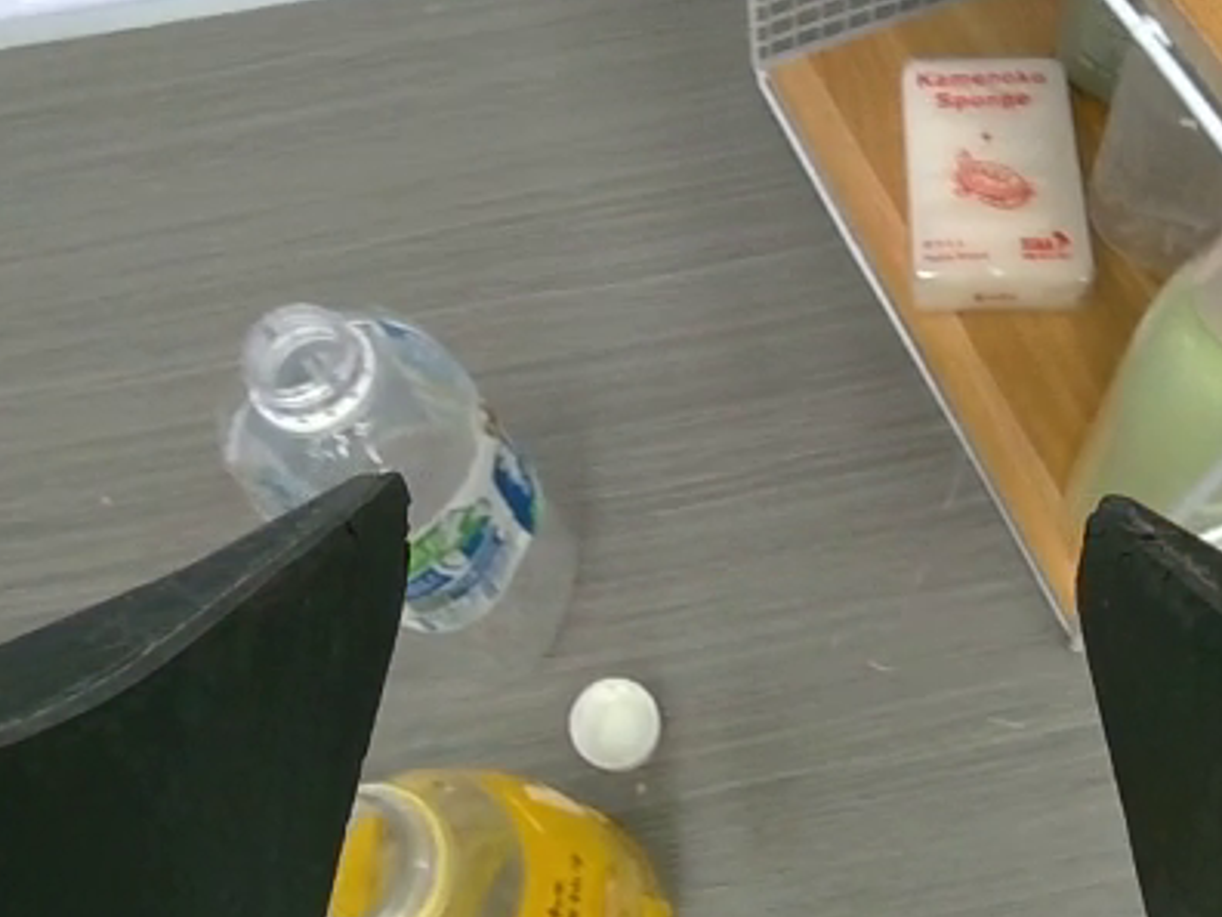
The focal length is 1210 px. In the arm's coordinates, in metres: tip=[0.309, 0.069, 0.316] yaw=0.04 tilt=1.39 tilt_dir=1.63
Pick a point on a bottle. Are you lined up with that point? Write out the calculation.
Bottle: pixel (495, 912)
Where the gripper would land if lowered vertically: (828, 863)
Error right in the picture ≈ -0.060 m
Error up in the picture ≈ -0.034 m
Picture right, in the arm's axes = (cos(yaw), sin(yaw)) = (cos(0.04), sin(0.04)) = (0.999, 0.040)
Picture up, in the arm's axes = (-sin(yaw), cos(yaw)) = (-0.040, 0.999)
Move = error right × picture right + error up × picture up = -0.060 × (0.999, 0.040) + (-0.034) × (-0.040, 0.999) = (-0.059, -0.036) m
Target = tip + move = (0.309, 0.069) + (-0.059, -0.036) = (0.250, 0.033) m
Distance to move = √((-0.059)² + (-0.036)²) = 0.069 m
Lined up (within 0.02 m)? 0.069 ≥ 0.02, so no
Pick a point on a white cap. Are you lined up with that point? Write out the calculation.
White cap: pixel (612, 720)
Where the gripper would land if lowered vertically: (828, 863)
Error right in the picture ≈ -0.074 m
Error up in the picture ≈ 0.045 m
Picture right, in the arm's axes = (cos(yaw), sin(yaw)) = (cos(0.04), sin(0.04)) = (0.999, 0.040)
Picture up, in the arm's axes = (-sin(yaw), cos(yaw)) = (-0.040, 0.999)
Move = error right × picture right + error up × picture up = -0.074 × (0.999, 0.040) + 0.045 × (-0.040, 0.999) = (-0.076, 0.042) m
Target = tip + move = (0.309, 0.069) + (-0.076, 0.042) = (0.233, 0.111) m
Distance to move = √((-0.076)² + 0.042²) = 0.087 m
Lined up (within 0.02 m)? 0.087 ≥ 0.02, so no
